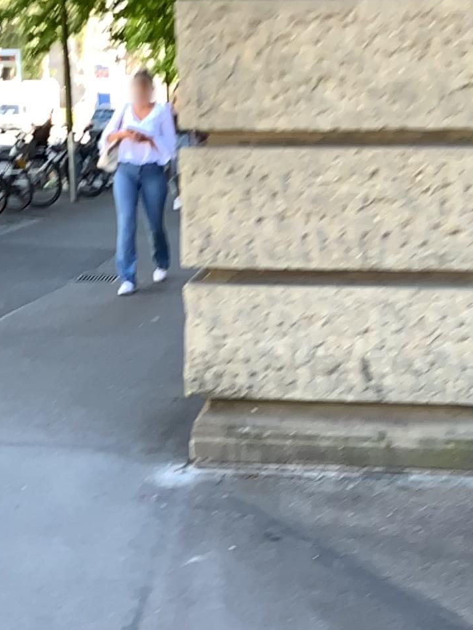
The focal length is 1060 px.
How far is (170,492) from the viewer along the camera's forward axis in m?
3.92

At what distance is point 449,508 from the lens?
3.75m

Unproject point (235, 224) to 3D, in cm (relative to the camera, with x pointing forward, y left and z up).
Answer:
(395, 0, 33)

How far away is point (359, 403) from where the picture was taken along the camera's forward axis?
407 cm

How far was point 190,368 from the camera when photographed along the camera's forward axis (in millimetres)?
4116

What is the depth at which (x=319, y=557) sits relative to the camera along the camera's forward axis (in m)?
3.35

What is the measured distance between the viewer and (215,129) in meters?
3.93

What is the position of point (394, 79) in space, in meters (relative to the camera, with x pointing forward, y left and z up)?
(3.80, -0.56, 0.83)

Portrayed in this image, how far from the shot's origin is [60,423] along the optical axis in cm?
474

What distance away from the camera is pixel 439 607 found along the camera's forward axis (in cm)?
299

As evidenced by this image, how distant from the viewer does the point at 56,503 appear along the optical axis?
3.80 meters

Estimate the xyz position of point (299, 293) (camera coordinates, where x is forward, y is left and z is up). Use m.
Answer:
(3.98, -0.24, 0.08)
